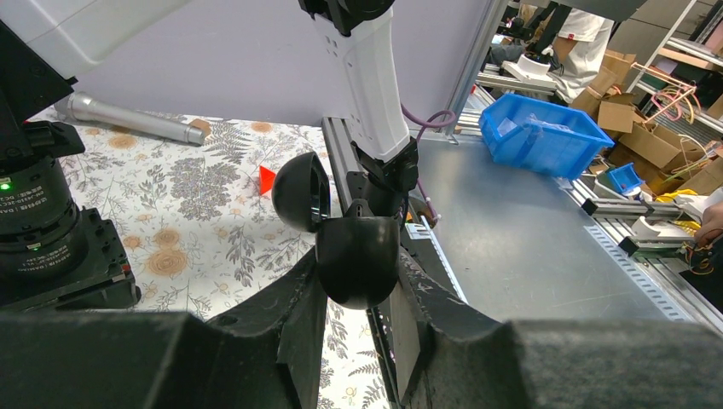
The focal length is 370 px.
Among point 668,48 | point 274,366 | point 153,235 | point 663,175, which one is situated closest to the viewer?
point 274,366

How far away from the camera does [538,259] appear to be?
59.6cm

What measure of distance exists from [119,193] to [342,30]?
15.78 inches

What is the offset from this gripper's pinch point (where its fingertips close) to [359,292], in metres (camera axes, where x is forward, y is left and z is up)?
(-0.051, -0.001, -0.004)

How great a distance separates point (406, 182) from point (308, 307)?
0.408 m

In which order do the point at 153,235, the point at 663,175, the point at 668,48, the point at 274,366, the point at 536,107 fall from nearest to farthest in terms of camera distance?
the point at 274,366, the point at 153,235, the point at 536,107, the point at 663,175, the point at 668,48

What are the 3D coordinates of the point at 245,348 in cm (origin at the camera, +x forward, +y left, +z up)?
(4.7, 1.5, -1.8)

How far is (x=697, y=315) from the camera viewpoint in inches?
22.77

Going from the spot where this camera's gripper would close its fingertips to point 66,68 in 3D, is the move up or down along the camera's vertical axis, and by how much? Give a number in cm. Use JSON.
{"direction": "up", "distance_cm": 9.6}

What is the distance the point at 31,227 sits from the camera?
0.235 meters

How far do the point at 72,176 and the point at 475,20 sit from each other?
75.0 centimetres

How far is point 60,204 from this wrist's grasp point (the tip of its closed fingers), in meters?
0.226

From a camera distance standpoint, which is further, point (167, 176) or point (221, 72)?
point (221, 72)

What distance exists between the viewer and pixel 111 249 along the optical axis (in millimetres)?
308

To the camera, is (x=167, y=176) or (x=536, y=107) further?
(x=536, y=107)

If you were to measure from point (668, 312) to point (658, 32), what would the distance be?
3840 mm

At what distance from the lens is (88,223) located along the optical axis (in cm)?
31.3

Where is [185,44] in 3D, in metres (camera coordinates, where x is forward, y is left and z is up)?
(0.648, 0.317, 0.292)

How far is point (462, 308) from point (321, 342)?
0.060 meters

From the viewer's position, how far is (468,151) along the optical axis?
2.747 ft

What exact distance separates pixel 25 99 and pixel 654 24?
4.373 metres

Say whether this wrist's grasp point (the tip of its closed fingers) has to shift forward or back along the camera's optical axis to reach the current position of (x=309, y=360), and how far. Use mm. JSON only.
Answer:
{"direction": "back", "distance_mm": 51}

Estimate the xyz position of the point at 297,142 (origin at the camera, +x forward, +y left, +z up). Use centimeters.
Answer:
(71.1, 12.8, 12.7)

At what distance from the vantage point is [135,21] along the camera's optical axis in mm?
210

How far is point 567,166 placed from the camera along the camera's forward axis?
816mm

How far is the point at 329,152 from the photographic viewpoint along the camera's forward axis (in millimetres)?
719
